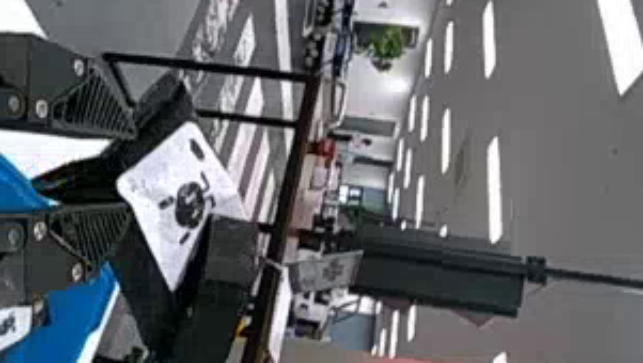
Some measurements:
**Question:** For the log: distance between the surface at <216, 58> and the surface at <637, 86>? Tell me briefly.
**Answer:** Straight-line distance, the surface at <216, 58> to the surface at <637, 86>: 2.75m.

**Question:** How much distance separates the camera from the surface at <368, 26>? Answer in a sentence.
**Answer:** The range from the camera to the surface at <368, 26> is 9.32m.

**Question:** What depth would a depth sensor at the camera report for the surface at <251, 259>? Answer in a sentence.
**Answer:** Measured from the camera, the surface at <251, 259> is 0.24m away.

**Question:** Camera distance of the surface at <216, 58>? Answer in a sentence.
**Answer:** The estimated depth of the surface at <216, 58> from the camera is 3.36m.

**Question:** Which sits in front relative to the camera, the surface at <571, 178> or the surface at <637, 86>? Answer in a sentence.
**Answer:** Weighing the surface at <571, 178> against the surface at <637, 86> for camera distance, the nearer is the surface at <637, 86>.

